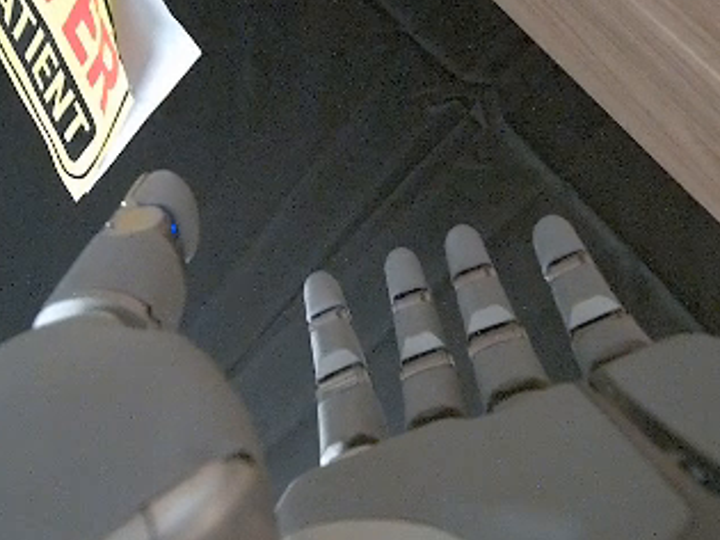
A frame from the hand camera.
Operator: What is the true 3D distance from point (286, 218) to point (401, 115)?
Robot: Approximately 16.7 cm
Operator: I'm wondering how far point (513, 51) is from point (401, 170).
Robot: Approximately 15.6 cm
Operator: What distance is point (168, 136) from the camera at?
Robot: Approximately 67.2 cm
